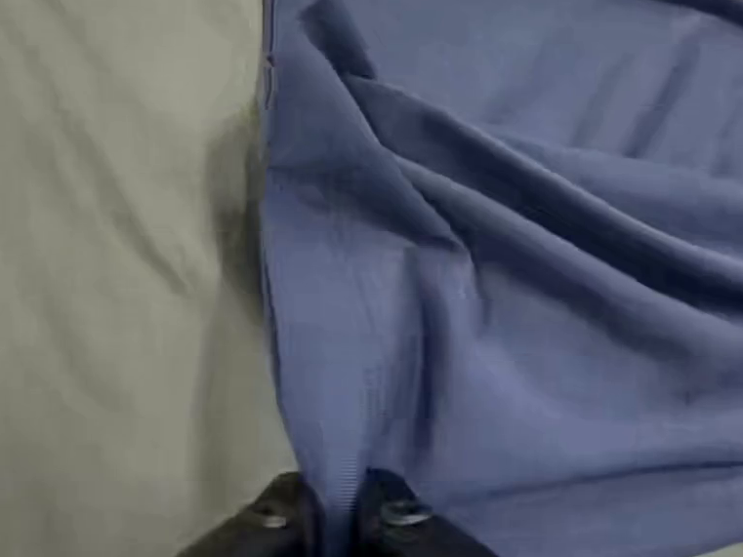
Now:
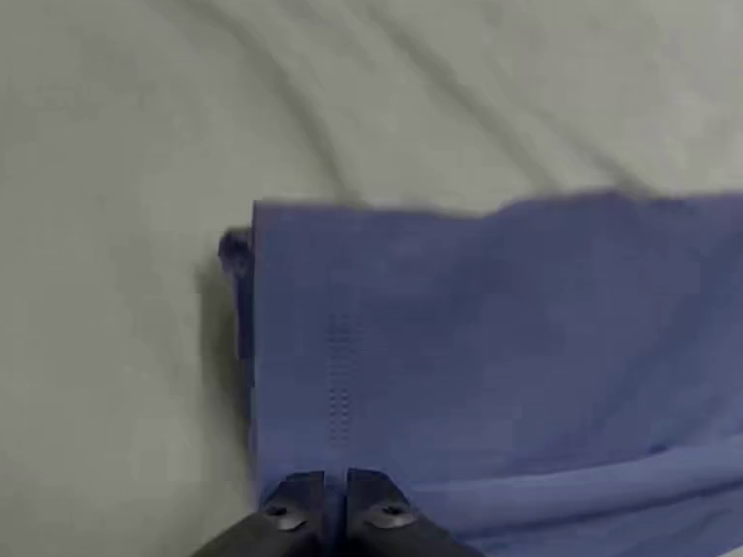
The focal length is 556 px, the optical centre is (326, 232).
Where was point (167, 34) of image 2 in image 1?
[103, 305]
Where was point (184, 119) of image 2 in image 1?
[119, 474]
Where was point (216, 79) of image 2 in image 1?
[165, 399]
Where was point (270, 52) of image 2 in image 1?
[247, 343]
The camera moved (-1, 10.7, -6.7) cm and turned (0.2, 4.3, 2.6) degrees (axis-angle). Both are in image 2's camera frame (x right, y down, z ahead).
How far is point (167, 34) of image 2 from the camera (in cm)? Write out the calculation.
Same point in image 1: (103, 305)
Lens distortion: too large to triangulate
Depth ≈ 21.6 cm
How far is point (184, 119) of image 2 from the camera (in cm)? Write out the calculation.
Same point in image 1: (119, 474)
Lens distortion: too large to triangulate
Depth ≈ 19.3 cm
